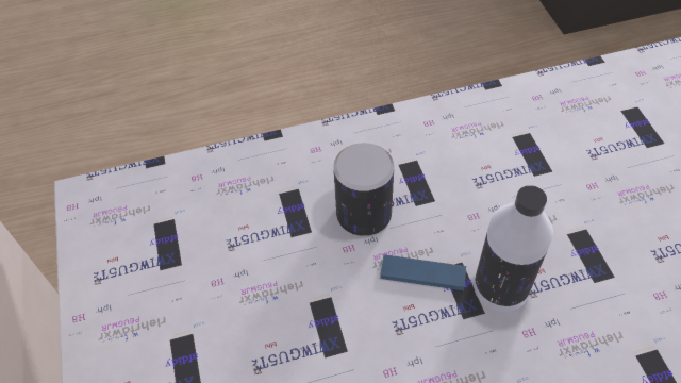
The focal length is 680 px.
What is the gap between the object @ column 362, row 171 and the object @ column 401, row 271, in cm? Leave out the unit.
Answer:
3.5
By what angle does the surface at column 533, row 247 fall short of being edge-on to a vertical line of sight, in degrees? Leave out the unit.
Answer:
28
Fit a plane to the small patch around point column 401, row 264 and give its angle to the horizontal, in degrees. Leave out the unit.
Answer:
0
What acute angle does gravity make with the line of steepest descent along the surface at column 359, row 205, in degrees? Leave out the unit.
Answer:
0
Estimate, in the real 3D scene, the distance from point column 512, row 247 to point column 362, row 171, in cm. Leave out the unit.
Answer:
20.3
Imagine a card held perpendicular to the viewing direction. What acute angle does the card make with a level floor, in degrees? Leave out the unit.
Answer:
36
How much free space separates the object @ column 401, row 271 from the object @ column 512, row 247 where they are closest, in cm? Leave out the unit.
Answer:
1.2
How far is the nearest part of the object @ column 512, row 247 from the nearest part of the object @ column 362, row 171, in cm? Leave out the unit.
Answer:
13.1
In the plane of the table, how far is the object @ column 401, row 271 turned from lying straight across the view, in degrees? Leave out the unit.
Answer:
10
